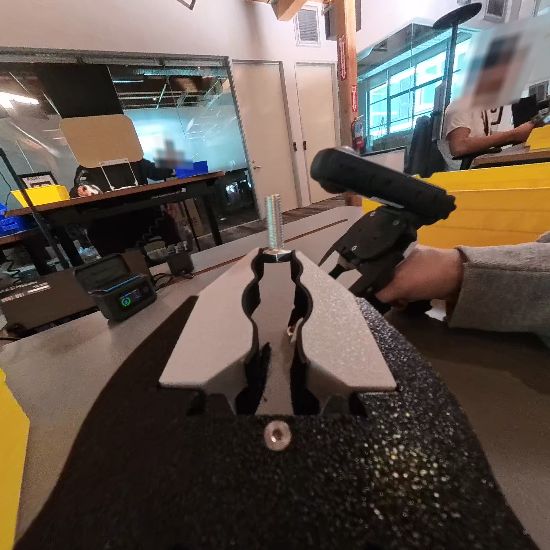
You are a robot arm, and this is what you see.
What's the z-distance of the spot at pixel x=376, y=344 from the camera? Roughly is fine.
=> 8 cm from the camera.
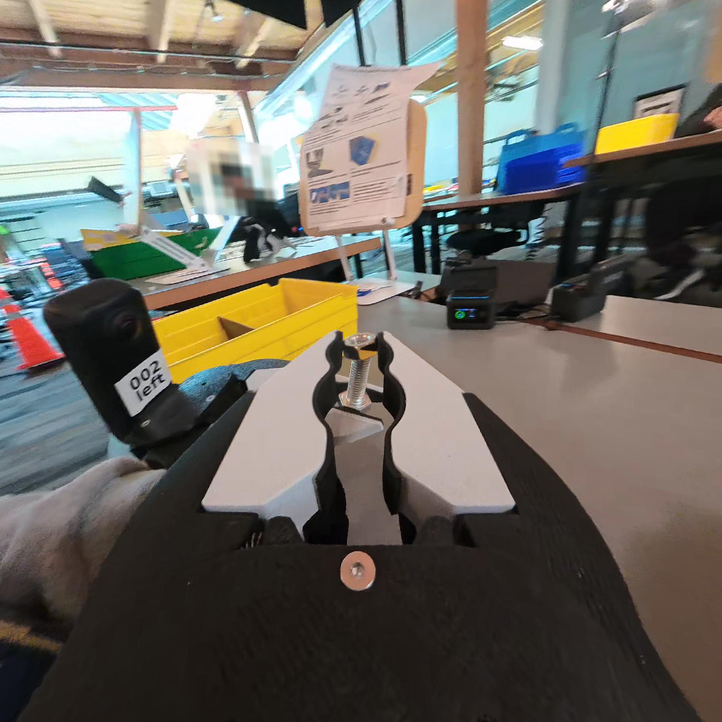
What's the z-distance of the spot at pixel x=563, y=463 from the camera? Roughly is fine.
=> 25 cm from the camera.
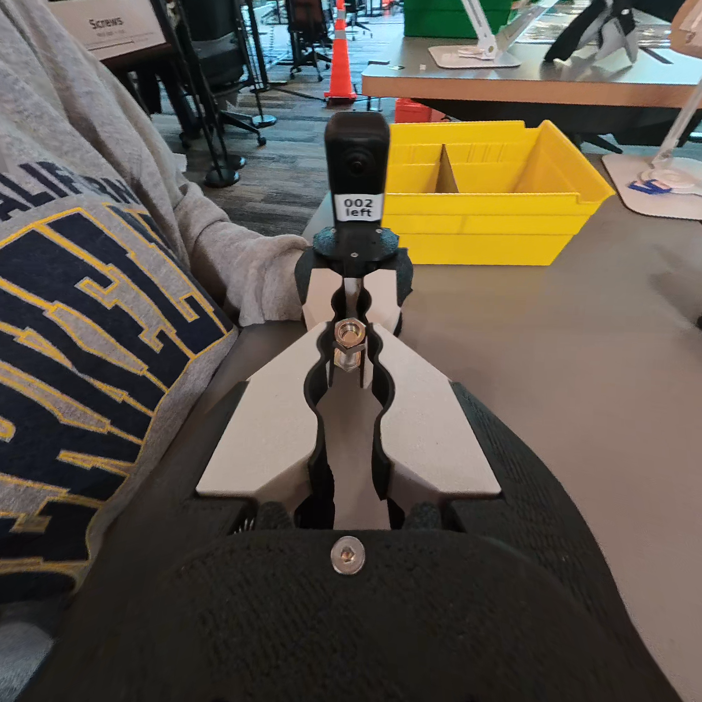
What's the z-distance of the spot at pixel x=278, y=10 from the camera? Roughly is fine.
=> 428 cm from the camera.
